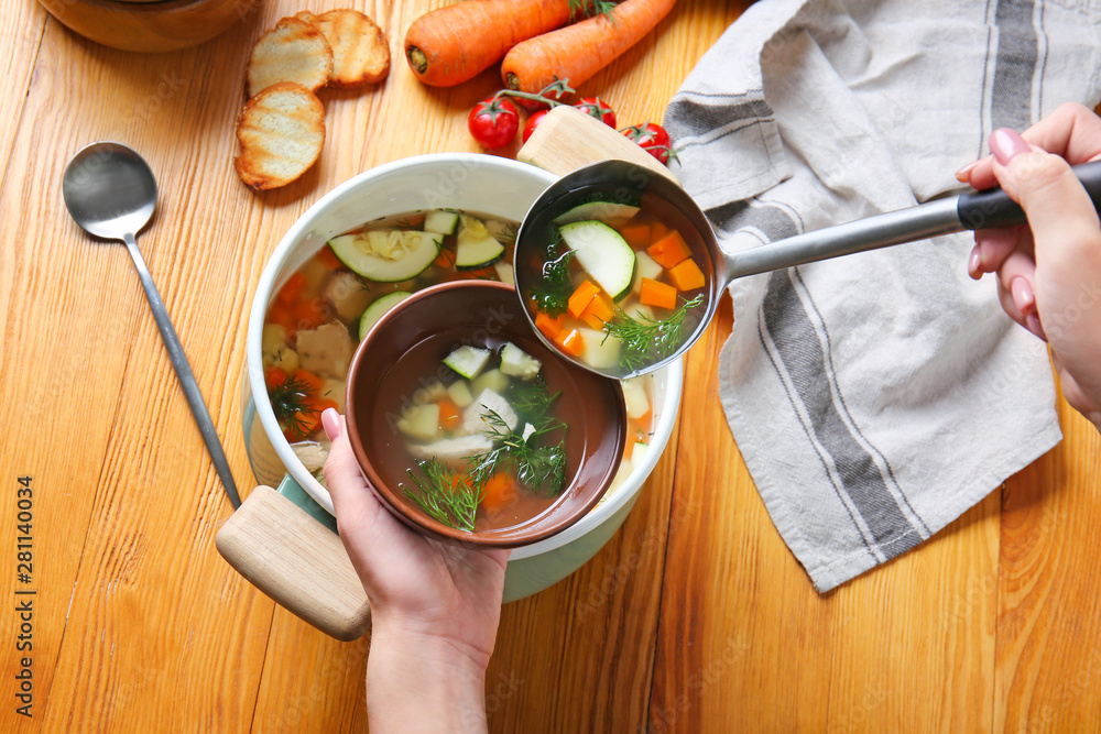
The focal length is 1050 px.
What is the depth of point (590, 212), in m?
0.42
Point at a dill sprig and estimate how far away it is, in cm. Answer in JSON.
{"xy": [527, 450], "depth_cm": 42.1}
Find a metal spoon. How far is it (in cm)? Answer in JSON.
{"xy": [124, 215], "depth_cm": 51.5}
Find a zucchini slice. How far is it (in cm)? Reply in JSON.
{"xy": [388, 253], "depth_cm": 47.9}
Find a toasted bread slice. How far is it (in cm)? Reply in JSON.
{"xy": [279, 135], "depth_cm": 52.4}
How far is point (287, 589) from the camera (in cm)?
40.9
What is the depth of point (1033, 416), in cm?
53.4
